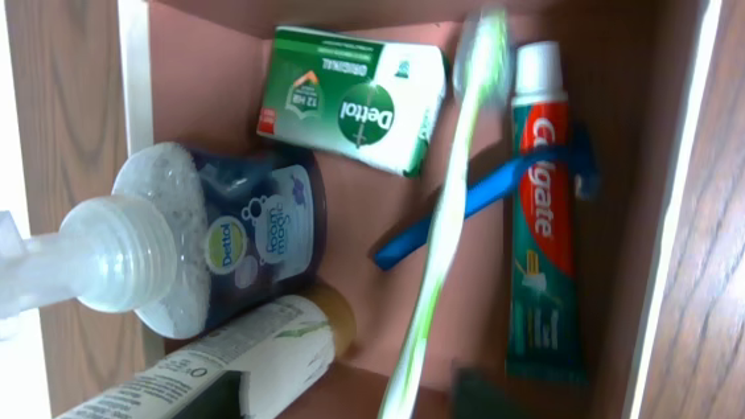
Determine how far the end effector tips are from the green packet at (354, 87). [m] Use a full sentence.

The straight-line distance between the gripper tips and the green packet at (354, 87) is 0.140 m.

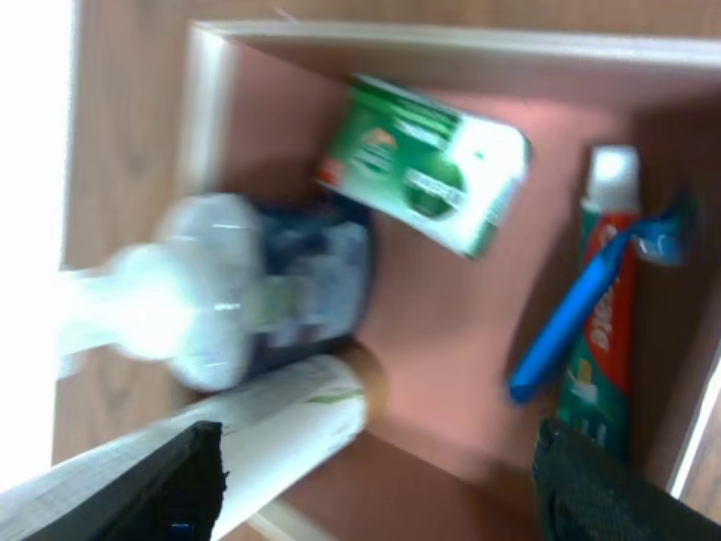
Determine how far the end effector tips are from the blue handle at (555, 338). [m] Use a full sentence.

The straight-line distance between the gripper tips and the blue handle at (555, 338) is 0.137 m.

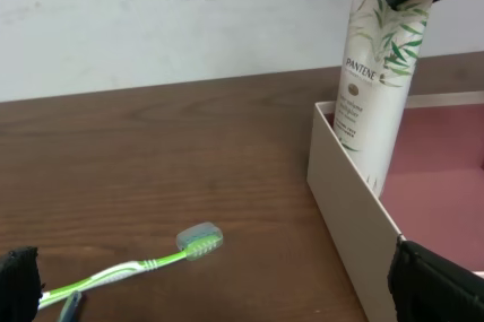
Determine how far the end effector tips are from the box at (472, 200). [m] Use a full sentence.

The straight-line distance between the gripper tips and the box at (472, 200) is 0.362 m.

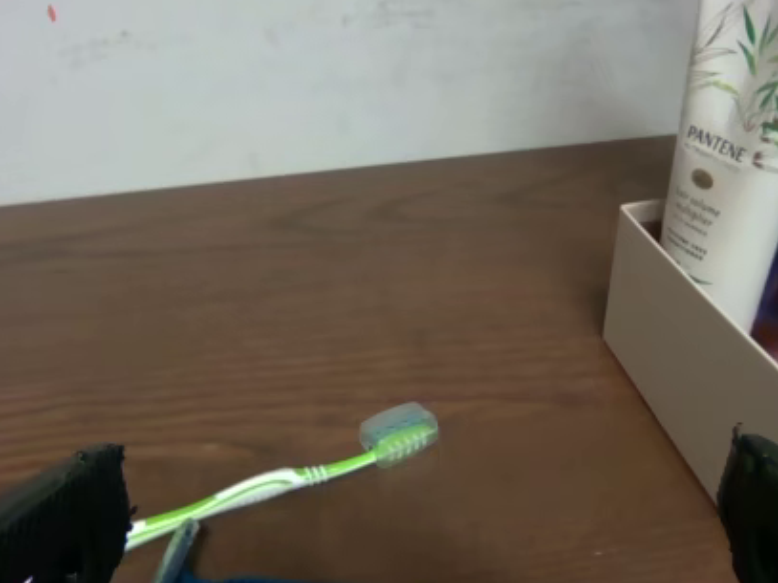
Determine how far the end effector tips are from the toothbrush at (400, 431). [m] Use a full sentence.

The straight-line distance between the gripper tips and the toothbrush at (400, 431) is 0.230 m.

